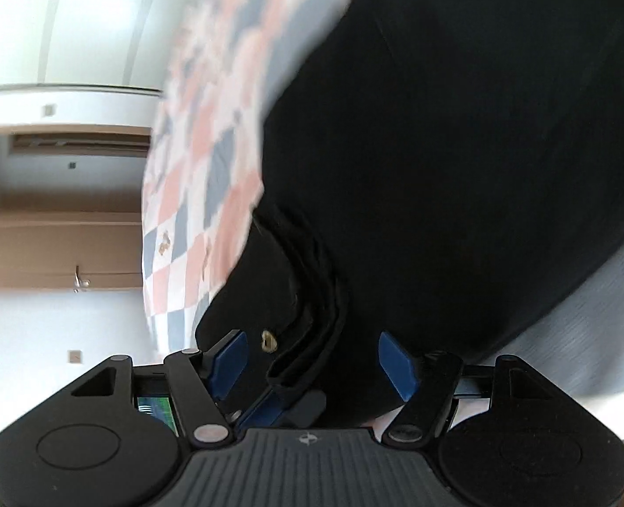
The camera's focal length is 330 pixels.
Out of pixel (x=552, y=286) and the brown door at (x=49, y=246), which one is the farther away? The brown door at (x=49, y=246)
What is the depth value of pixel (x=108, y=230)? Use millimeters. 2186 millimeters
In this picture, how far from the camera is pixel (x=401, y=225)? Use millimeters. 135 millimeters
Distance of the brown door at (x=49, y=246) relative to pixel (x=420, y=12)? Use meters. 2.604 meters
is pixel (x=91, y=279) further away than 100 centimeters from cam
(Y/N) Y
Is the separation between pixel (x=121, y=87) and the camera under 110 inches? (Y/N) Y
